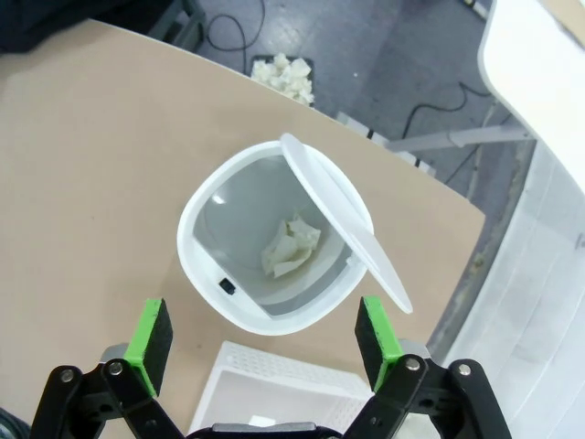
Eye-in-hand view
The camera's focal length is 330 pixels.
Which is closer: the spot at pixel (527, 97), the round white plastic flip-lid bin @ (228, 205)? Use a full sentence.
Of the spot at pixel (527, 97) and the round white plastic flip-lid bin @ (228, 205), nearest the camera position is the round white plastic flip-lid bin @ (228, 205).

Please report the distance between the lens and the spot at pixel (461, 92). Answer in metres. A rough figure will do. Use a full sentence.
The camera is separated from the spot at pixel (461, 92) by 1.32 metres.

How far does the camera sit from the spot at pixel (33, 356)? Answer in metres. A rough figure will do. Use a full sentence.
Relative to the camera, the spot at pixel (33, 356) sits at a depth of 0.33 metres.

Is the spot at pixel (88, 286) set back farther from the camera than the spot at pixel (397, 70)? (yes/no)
No

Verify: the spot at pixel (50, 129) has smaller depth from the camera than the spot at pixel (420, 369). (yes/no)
No

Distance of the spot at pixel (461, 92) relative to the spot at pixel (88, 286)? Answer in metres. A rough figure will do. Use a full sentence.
The distance separating the spot at pixel (88, 286) and the spot at pixel (461, 92) is roughly 1.57 metres.

